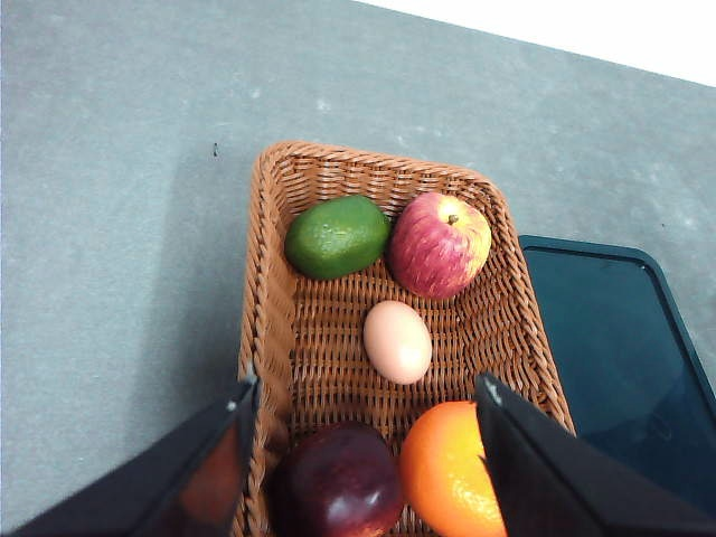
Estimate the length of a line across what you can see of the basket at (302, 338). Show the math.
Real span ≈ 22.8 cm
Edges: (304, 142), (396, 454)
Span in the image = √((396 − 304)² + (454 − 142)²) = 325 px
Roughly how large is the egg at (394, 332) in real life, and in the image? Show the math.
Real span ≈ 5.8 cm
Edges: (384, 301), (411, 382)
Span in the image = √((411 − 384)² + (382 − 301)²) = 85 px
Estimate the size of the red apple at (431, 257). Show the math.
Real span ≈ 7.6 cm
Edges: (413, 291), (464, 201)
Span in the image = √((464 − 413)² + (291 − 201)²) = 103 px
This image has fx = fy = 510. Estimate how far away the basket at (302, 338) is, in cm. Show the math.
Depth = focal length × real span ÷ span in the image = 510 × 22.8 ÷ 325 = 35.8 cm
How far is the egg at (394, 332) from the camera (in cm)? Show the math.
Depth = focal length × real span ÷ span in the image = 510 × 5.8 ÷ 85 = 34.8 cm
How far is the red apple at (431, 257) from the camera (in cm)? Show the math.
Depth = focal length × real span ÷ span in the image = 510 × 7.6 ÷ 103 = 37.6 cm
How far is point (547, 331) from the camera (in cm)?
42.0
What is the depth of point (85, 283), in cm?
34.1
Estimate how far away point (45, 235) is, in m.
0.352
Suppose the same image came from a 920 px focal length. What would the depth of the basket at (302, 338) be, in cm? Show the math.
Depth = focal length × real span ÷ span in the image = 920 × 22.8 ÷ 325 = 64.5 cm
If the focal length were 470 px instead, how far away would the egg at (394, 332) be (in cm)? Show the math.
Depth = focal length × real span ÷ span in the image = 470 × 5.8 ÷ 85 = 32.1 cm
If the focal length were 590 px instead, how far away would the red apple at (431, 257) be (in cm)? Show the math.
Depth = focal length × real span ÷ span in the image = 590 × 7.6 ÷ 103 = 43.5 cm
